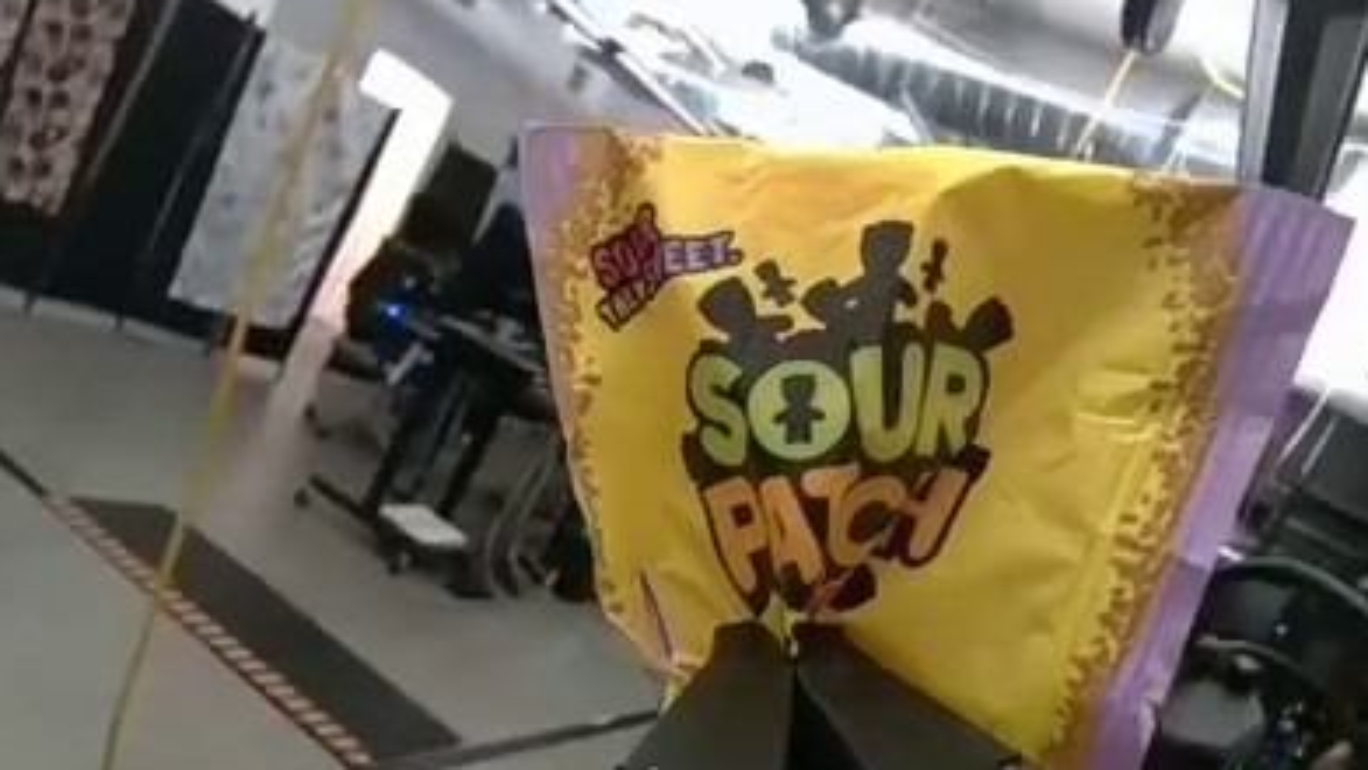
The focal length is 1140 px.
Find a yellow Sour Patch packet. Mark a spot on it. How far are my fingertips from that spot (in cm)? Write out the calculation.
Where the fingertips would meet: pixel (771, 696), depth ≈ 11.0 cm
Yellow Sour Patch packet: pixel (925, 358), depth ≈ 9.9 cm
Forward = object depth − fingertip depth = 9.9 − 11.0 = -1.1 cm
Right of the fingertips ≈ 1.2 cm
Down from the fingertips ≈ -3.1 cm
Total distance = √(forward² + right² + down²) = √((-1.1)² + 1.2² + (-3.1)²) = 3.5 cm
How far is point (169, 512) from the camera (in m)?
3.947
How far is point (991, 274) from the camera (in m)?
0.098
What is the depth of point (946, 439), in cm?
9.9
